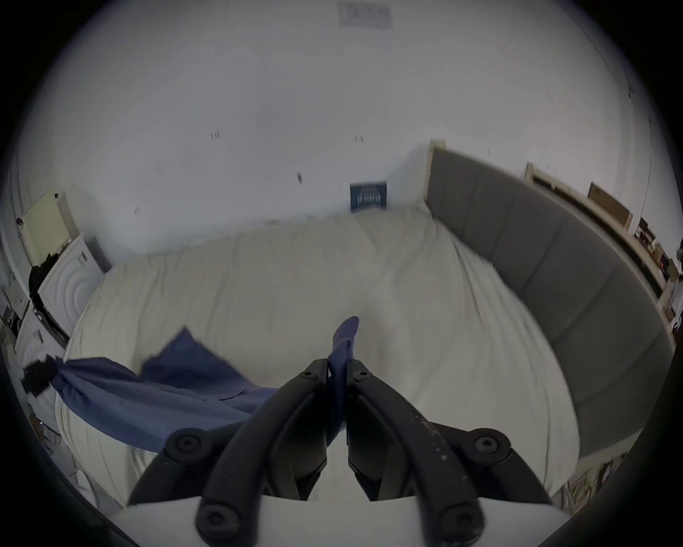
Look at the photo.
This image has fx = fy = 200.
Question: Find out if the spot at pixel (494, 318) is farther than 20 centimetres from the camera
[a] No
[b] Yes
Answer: [b] Yes

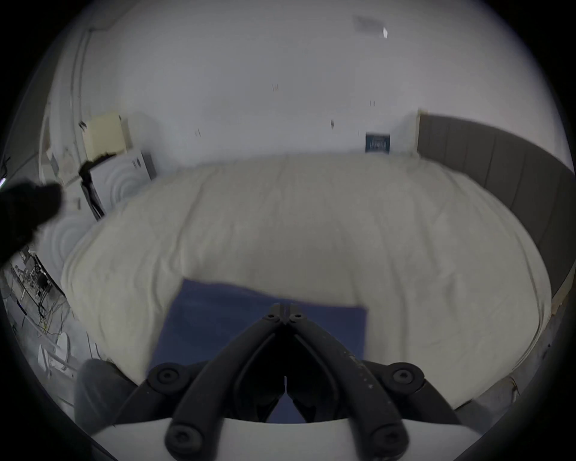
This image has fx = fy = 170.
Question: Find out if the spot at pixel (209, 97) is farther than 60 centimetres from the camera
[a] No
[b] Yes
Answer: [b] Yes

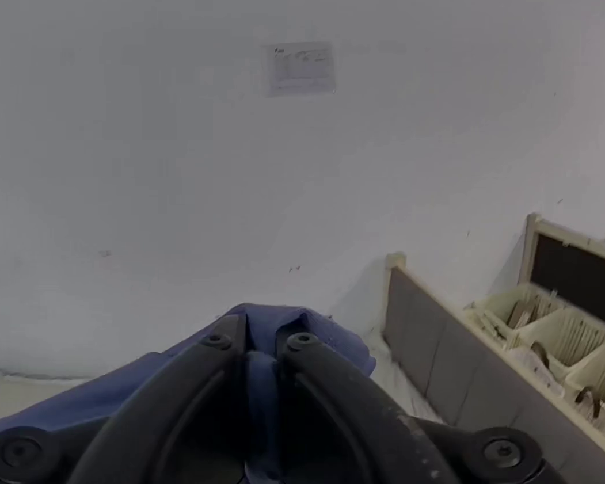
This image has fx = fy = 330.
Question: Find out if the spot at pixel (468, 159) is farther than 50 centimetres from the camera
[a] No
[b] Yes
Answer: [b] Yes

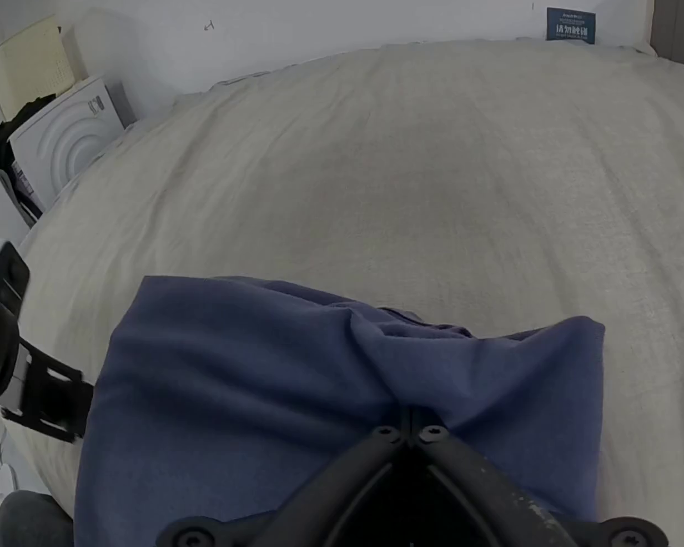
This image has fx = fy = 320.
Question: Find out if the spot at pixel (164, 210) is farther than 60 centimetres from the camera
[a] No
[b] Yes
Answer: [a] No

